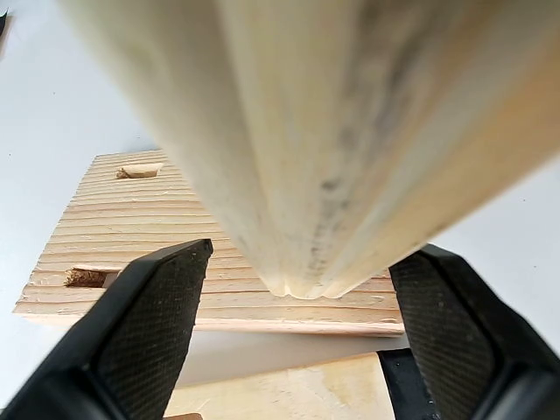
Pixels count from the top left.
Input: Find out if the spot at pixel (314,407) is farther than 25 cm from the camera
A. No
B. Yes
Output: A. No
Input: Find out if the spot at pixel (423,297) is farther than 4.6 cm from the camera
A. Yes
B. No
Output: A. Yes
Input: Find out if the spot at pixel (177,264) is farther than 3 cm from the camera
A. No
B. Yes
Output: B. Yes
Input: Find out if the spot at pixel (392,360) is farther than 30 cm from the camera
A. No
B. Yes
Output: A. No
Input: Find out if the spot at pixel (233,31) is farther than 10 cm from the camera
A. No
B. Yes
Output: A. No
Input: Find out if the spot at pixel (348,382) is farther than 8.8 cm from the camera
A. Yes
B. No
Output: A. Yes
